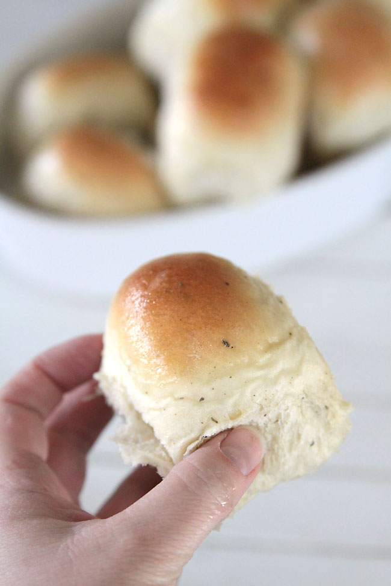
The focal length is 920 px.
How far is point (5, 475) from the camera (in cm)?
29.0
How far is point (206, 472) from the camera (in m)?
0.261
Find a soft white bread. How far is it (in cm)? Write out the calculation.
Position in the image: (216, 369)
Edges: (111, 306), (338, 445)
Size in the image = √((338 - 111)² + (445 - 306)²) = 266 px
Physical size ≈ 8.0 cm
Distance = focal length · physical size / size in the image = 920 · 8.0 / 266 = 27.7 cm
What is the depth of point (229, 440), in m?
0.272
